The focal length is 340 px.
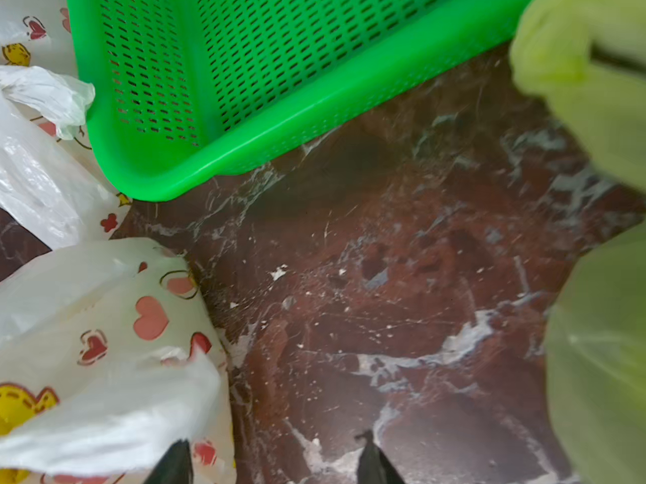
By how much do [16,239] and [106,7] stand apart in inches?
14.06

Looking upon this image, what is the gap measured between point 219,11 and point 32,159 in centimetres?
19.4

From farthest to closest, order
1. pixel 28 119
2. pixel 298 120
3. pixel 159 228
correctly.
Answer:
pixel 159 228
pixel 28 119
pixel 298 120

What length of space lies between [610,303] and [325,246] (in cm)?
15.2

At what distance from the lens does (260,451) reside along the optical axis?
0.859 ft

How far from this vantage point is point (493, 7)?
0.451 ft

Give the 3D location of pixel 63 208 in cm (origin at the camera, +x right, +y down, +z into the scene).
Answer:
(-22.1, -2.7, 26.0)

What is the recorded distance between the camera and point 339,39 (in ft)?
0.84

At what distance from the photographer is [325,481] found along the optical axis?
0.793 feet

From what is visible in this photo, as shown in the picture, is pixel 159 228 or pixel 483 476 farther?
pixel 159 228

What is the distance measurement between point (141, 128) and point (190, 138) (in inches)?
1.68

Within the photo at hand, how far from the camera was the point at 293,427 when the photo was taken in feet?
0.83

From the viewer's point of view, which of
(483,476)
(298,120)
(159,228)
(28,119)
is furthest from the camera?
(159,228)

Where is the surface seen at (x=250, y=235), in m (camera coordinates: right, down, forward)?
(-0.062, -0.005, 0.278)

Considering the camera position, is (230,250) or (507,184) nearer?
(507,184)

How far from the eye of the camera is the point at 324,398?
0.809ft

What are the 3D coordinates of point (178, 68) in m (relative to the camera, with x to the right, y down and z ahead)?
(-0.125, -0.138, 0.284)

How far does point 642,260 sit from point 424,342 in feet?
0.36

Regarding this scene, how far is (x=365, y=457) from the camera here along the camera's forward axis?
89 millimetres

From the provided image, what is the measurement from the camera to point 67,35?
26.6 centimetres

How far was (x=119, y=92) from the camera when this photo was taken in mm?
227

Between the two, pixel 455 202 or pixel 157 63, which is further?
pixel 157 63

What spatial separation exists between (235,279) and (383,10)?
21.1cm
